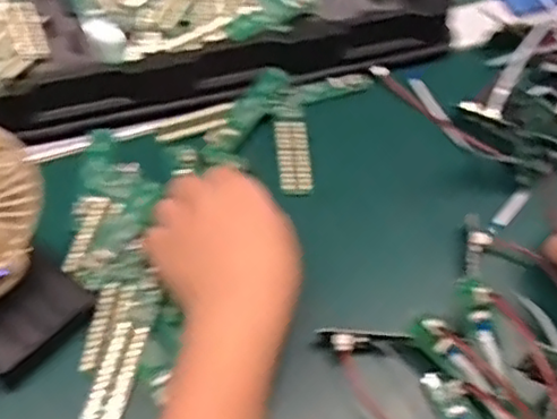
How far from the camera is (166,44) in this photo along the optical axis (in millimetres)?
524

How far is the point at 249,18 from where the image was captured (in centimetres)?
53.6

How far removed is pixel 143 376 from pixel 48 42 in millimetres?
256

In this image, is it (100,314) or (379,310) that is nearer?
(100,314)

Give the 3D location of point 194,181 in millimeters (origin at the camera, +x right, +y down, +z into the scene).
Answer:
(-50, -16, 436)

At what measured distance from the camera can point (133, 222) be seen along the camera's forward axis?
451 millimetres

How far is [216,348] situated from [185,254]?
0.063 metres

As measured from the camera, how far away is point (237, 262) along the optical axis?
368 millimetres

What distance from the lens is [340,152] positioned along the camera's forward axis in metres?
0.519

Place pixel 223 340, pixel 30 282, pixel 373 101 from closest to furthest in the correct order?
pixel 223 340 < pixel 30 282 < pixel 373 101

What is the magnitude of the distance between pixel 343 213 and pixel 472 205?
3.58 inches

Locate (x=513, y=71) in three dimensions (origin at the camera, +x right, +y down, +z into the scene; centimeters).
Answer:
(16.4, -9.6, 51.7)

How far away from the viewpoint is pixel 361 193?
0.518m

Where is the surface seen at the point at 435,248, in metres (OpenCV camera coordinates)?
(0.108, 0.027, 0.507)

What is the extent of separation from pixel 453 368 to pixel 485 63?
0.242 meters

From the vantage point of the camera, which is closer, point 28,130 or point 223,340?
point 223,340

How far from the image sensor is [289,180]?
0.481 meters

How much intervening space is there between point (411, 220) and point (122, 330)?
0.213 metres

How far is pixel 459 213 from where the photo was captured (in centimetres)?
49.1

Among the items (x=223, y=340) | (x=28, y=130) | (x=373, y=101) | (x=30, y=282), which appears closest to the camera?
(x=223, y=340)

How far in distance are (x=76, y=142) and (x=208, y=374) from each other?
22.3 centimetres

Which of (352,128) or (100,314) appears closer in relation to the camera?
(100,314)

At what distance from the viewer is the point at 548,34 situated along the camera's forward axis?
0.549 m
